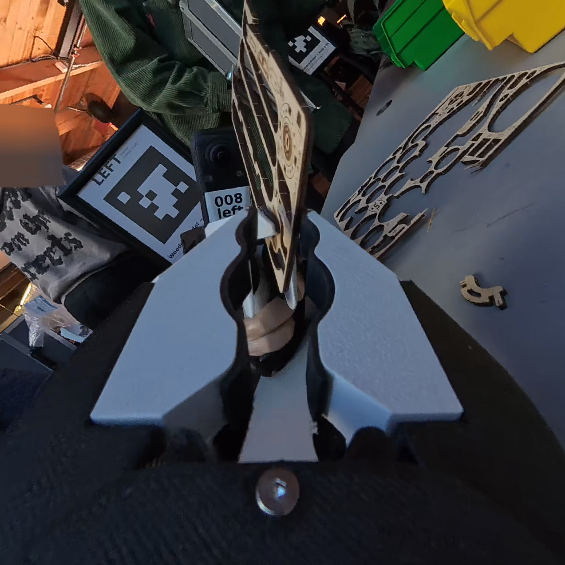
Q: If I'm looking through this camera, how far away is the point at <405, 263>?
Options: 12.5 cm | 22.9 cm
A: 22.9 cm
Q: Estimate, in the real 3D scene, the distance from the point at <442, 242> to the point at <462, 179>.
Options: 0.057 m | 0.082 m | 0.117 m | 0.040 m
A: 0.057 m
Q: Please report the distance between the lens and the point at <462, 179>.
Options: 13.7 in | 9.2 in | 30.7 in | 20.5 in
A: 9.2 in
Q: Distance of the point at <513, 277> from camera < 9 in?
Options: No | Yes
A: Yes
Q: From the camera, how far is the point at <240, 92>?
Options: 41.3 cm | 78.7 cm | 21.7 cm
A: 21.7 cm
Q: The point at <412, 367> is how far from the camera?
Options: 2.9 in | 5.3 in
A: 2.9 in
